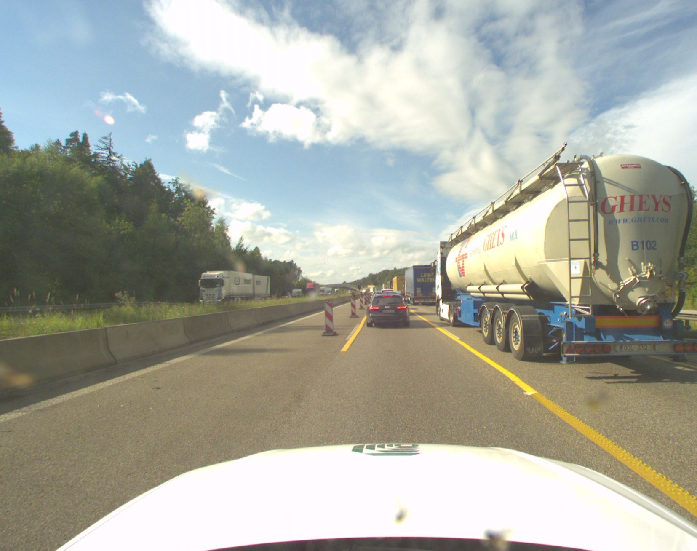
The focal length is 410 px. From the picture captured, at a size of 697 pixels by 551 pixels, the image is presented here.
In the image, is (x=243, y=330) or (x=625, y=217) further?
(x=243, y=330)

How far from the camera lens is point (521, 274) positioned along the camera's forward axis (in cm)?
839

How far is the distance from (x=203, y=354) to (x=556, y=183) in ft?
29.2

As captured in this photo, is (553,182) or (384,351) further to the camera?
(384,351)

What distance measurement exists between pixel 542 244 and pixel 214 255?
6724 cm

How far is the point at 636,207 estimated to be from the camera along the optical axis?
5967 mm

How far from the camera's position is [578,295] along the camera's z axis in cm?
649

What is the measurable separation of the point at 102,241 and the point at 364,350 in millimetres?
42350

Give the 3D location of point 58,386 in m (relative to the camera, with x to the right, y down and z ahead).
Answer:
(-4.95, 1.90, 7.44)

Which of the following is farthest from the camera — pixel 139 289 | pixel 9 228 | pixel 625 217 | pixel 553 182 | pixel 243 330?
pixel 139 289

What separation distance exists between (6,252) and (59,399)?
34.6 m

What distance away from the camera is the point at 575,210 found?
633cm

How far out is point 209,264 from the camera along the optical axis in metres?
67.4

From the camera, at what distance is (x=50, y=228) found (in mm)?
34875

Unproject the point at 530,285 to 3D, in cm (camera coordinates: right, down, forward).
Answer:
(363, 20, 780)

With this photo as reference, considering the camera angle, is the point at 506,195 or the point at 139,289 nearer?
the point at 506,195

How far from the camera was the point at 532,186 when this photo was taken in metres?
8.12

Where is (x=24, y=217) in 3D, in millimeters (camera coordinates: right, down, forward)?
(-25174, -4416, 34491)

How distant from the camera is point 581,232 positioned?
20.8 feet

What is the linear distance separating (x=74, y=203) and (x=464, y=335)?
37041mm

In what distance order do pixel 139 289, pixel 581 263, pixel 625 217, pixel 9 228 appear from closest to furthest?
1. pixel 625 217
2. pixel 581 263
3. pixel 9 228
4. pixel 139 289

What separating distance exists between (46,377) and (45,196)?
33971 millimetres

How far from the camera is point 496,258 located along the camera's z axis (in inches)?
390
